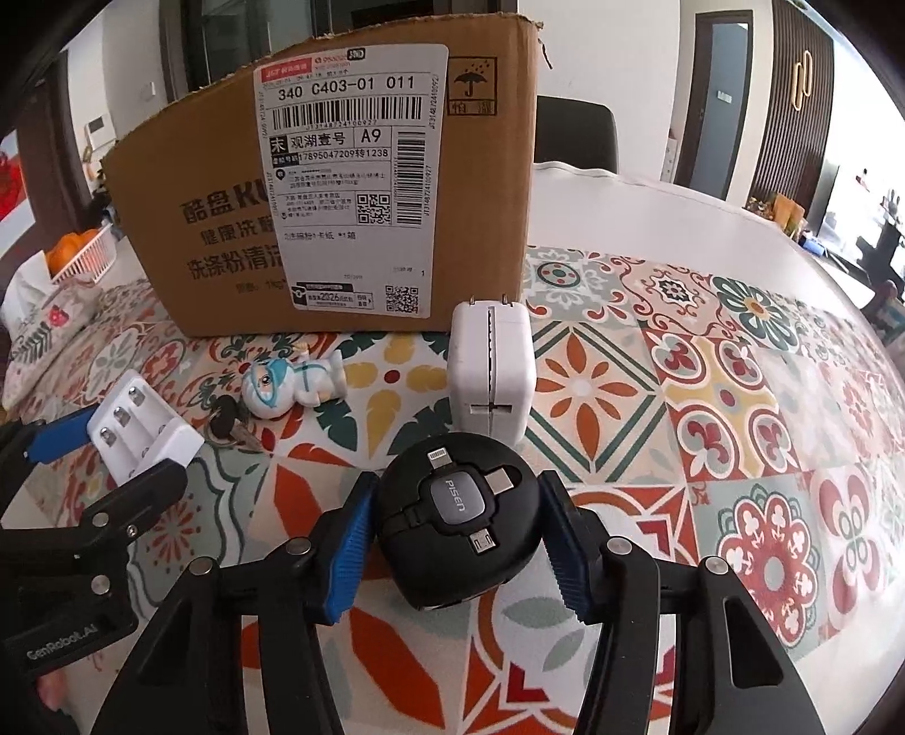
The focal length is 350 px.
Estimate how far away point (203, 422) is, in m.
0.15
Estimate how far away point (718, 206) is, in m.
0.39
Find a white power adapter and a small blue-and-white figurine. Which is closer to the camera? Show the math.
White power adapter: pixel (490, 370), depth: about 11.0 cm
Small blue-and-white figurine: pixel (291, 381), depth: about 14.2 cm
Depths: 11.0 < 14.2
Answer: white power adapter
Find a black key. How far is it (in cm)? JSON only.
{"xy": [227, 423], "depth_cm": 14.5}
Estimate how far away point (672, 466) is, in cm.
13.1
